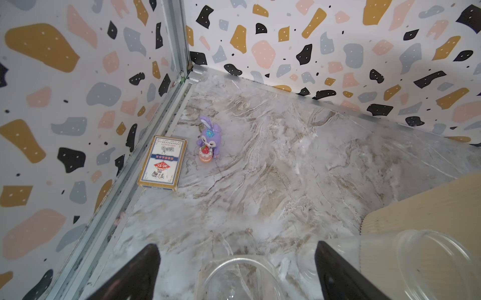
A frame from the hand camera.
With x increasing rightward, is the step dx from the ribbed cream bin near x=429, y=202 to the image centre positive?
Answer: no
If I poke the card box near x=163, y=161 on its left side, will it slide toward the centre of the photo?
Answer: yes
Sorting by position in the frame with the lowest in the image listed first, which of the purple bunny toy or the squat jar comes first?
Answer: the squat jar
